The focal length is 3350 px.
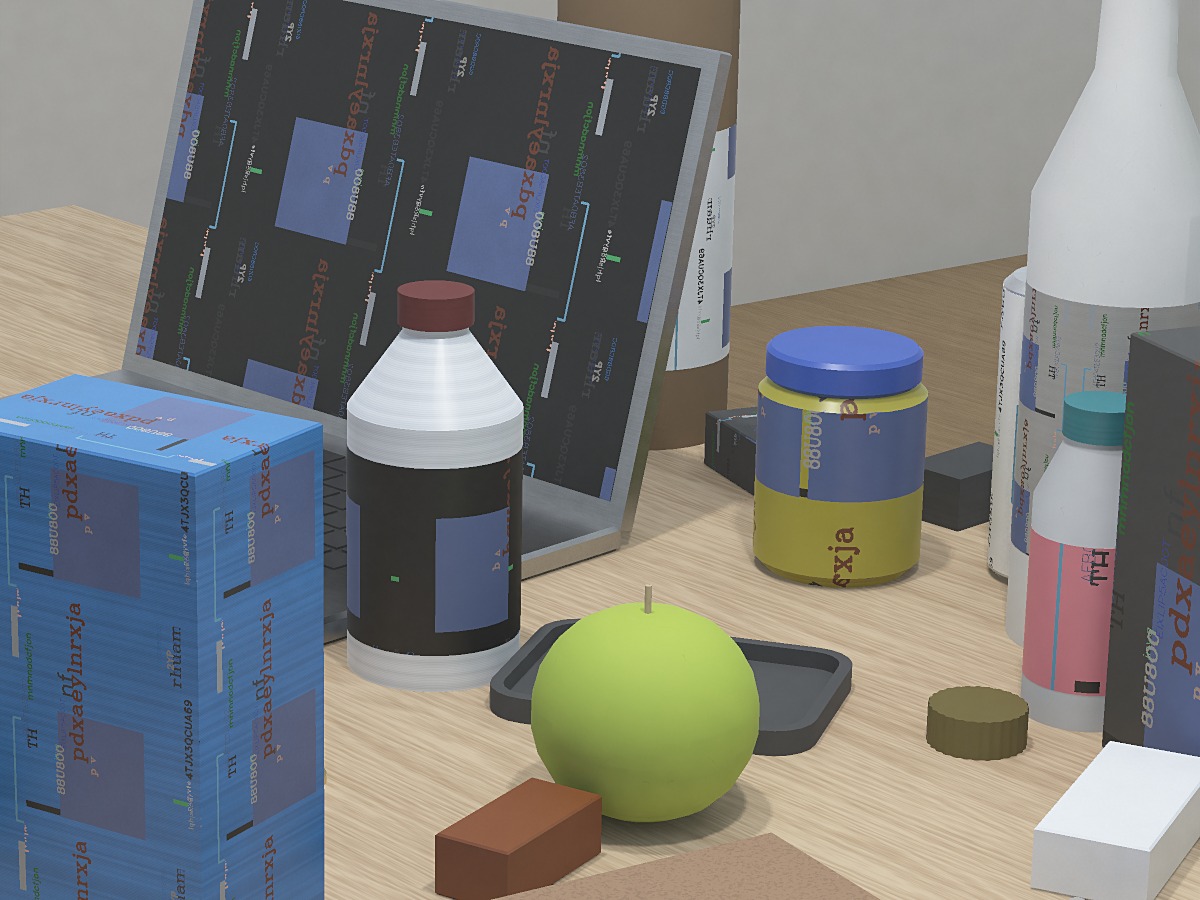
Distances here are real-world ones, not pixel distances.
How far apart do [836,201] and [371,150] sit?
9.724ft

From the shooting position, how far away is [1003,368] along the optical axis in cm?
142.8

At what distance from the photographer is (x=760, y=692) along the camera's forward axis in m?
1.31

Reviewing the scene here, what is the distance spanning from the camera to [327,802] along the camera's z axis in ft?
3.96

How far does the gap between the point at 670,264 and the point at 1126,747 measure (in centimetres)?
35.7

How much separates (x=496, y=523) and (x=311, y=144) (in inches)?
14.85

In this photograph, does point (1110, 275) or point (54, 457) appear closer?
point (54, 457)

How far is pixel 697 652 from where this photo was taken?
1.17 metres

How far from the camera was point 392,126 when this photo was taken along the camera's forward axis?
158.6 centimetres

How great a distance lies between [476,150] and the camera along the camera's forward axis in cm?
154.8

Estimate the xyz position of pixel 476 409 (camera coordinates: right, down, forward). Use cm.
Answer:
(-4.8, -1.6, 128.8)

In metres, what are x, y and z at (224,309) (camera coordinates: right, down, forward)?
(-0.186, -0.069, 1.655)

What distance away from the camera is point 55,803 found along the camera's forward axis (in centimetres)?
105.7

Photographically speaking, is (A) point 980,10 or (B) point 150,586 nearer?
(B) point 150,586

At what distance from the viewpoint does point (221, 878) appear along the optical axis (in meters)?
1.04

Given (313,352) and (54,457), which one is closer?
(54,457)

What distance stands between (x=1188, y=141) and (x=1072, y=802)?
0.965 ft
